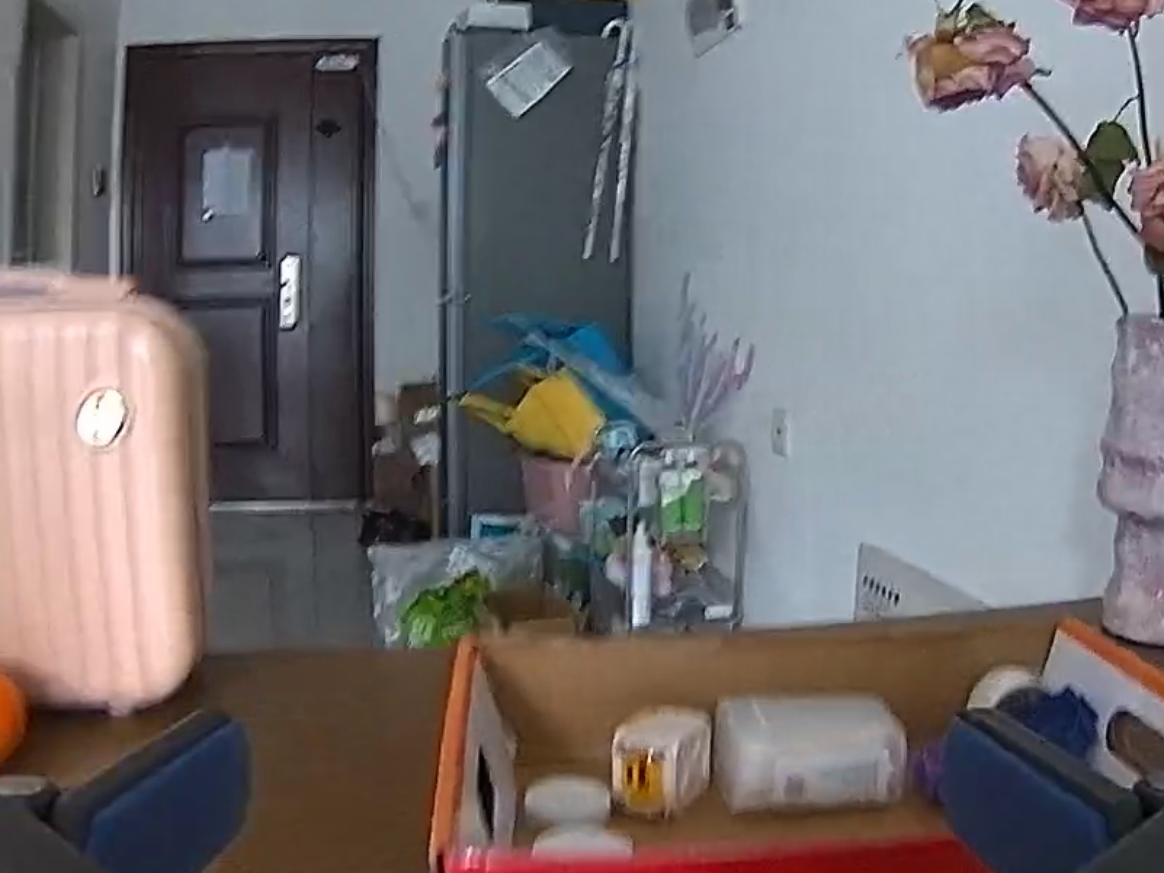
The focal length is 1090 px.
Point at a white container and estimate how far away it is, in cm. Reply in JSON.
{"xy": [786, 753], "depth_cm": 48.3}
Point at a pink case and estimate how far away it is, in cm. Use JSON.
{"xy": [26, 419], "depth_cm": 53.4}
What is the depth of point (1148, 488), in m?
0.71
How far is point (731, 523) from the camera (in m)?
2.35
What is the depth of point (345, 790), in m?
0.51
